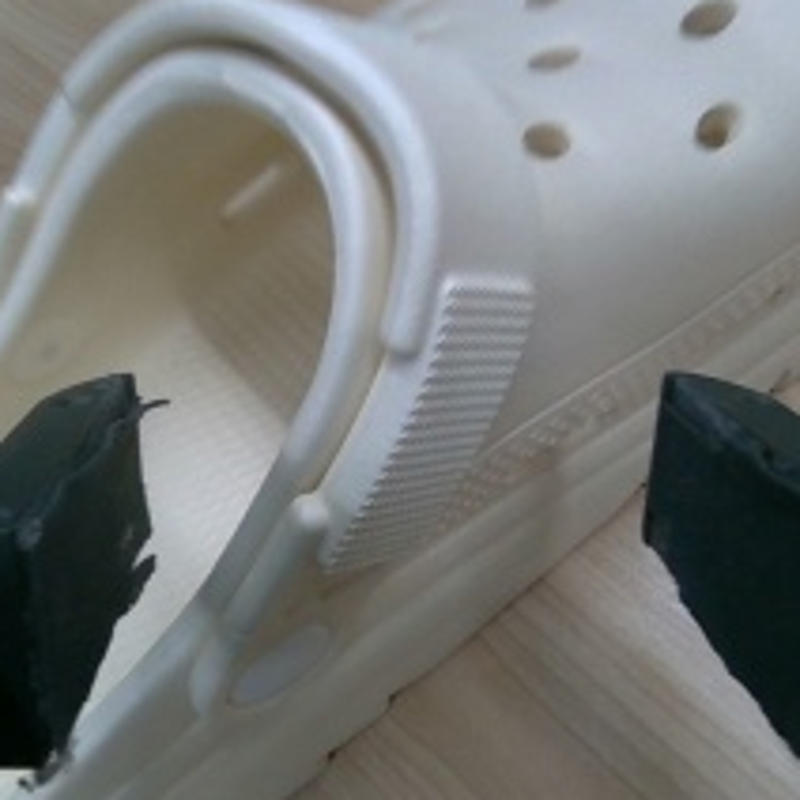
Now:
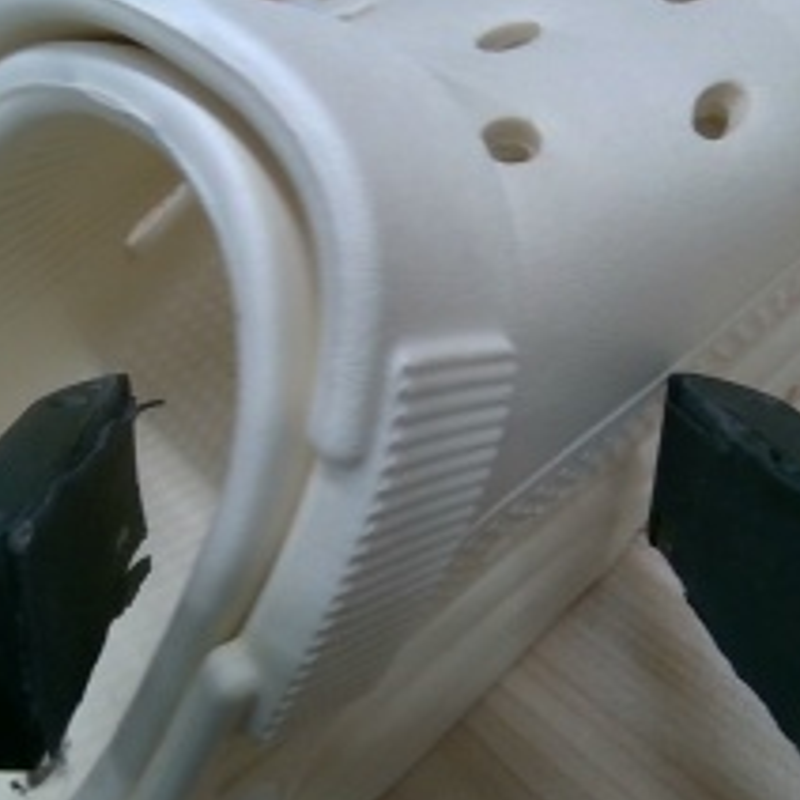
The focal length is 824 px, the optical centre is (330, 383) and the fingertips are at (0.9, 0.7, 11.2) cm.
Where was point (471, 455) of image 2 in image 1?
[496, 368]
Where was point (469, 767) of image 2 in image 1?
[487, 676]
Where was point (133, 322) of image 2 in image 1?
[222, 281]
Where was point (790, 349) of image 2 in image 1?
[782, 335]
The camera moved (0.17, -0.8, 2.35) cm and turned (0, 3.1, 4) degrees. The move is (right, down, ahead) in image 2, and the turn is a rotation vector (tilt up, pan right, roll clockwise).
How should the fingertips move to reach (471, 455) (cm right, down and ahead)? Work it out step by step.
Same point in image 1: (496, 368)
Lens distortion: small
With the camera's turn undone = (496, 368) rotated by (0, -3.1, -4) degrees = (449, 358)
Parallax in y = 358 - 455 = -97 px
Pixels from centre = 358 - 383 = -25 px
Depth = (focal length * move down - pixels from centre * move ahead) / parallax = (824 * (-0.8) - (-25) * 2.35) / (-97) = (-659.2 - (-58.75)) / (-97) = -600.45 / (-97) = 6.2 cm
Right of the camera = (x - centre x) * depth / focal length = (471 - 330) * 6.2 / 824 = 1.1 cm
Down from the camera = (y - centre y) * depth / focal length = (455 - 383) * 6.2 / 824 = 0.5 cm
From the fingertips = (right, down, depth) - fingertips = (1.1, 0.5, 6.2) - (0.9, 0.7, 11.2) = (0.2, -0.2, -5.0) cm
Is that point where the fingertips would close? maybe
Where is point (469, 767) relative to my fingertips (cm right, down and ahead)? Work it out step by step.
Same point in image 1: (487, 676)
Lens distortion: small
With the camera's turn undone = (487, 676) rotated by (0, -3.1, -4) degrees = (461, 663)
Parallax in y = 663 - 767 = -104 px
Pixels from centre = 663 - 383 = 280 px
Depth = (focal length * move down - pixels from centre * move ahead) / parallax = (824 * (-0.8) - 280 * 2.35) / (-104) = (-659.2 - 658) / (-104) = -1317.2 / (-104) = 12.7 cm
Right of the camera = (x - centre x) * depth / focal length = (469 - 330) * 12.7 / 824 = 2.1 cm
Down from the camera = (y - centre y) * depth / focal length = (767 - 383) * 12.7 / 824 = 5.9 cm
From the fingertips = (right, down, depth) - fingertips = (2.1, 5.9, 12.7) - (0.9, 0.7, 11.2) = (1.2, 5.2, 1.5) cm
Is that point where the fingertips would close? no
